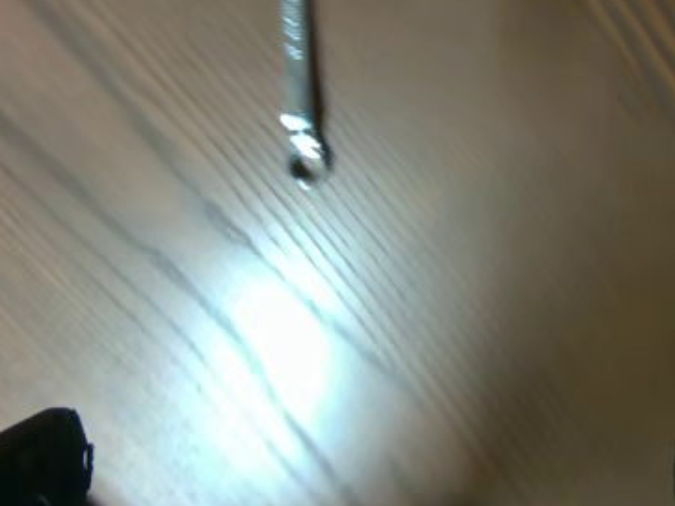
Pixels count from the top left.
**What's the distance to the spot at pixel (158, 361) from the camera position?**
Approx. 34.4 centimeters.

**How far is the spot at pixel (222, 326) to the spot at pixel (158, 361)?**
Approx. 4.5 centimeters.

**Please estimate how far the spot at pixel (145, 350) lies from the spot at pixel (413, 51).**
Approx. 21.4 centimeters.

